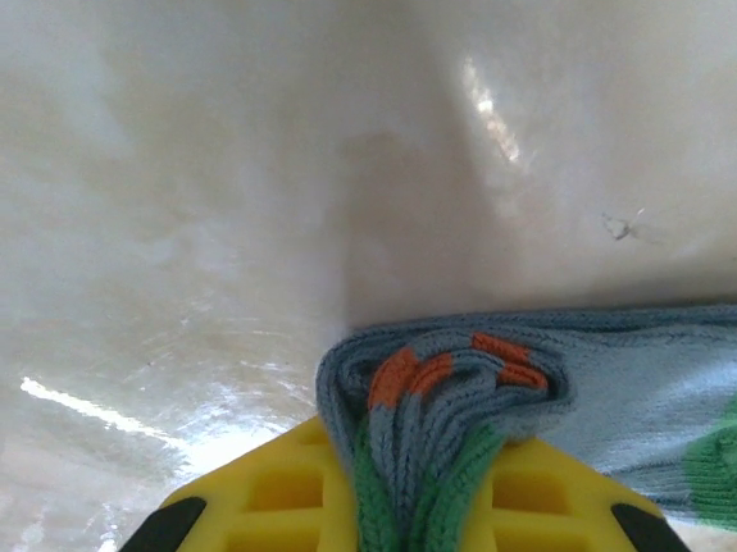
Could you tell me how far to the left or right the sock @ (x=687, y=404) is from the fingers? right: 6.0 cm
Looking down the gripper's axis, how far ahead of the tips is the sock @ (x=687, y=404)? 1.3 cm
